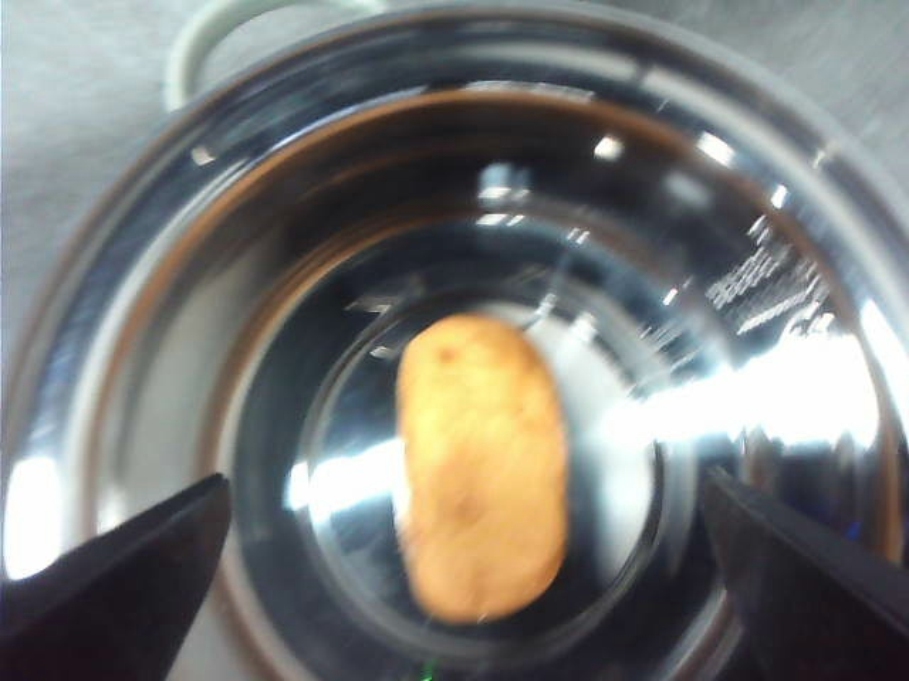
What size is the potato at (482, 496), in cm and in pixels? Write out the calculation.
Real size ≈ 8.9 cm
Opposite edges: (480, 316), (484, 618)
Size in pixels = √((484 − 480)² + (618 − 316)²) = 302 px
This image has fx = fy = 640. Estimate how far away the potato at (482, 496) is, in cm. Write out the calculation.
Depth = focal length × real size ÷ size in pixels = 640 × 8.9 ÷ 302 = 18.9 cm
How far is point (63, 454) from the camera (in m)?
0.156
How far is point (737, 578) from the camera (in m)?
0.100
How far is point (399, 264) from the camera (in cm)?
23.7
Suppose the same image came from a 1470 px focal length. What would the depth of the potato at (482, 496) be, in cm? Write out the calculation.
Depth = focal length × real size ÷ size in pixels = 1470 × 8.9 ÷ 302 = 43.3 cm
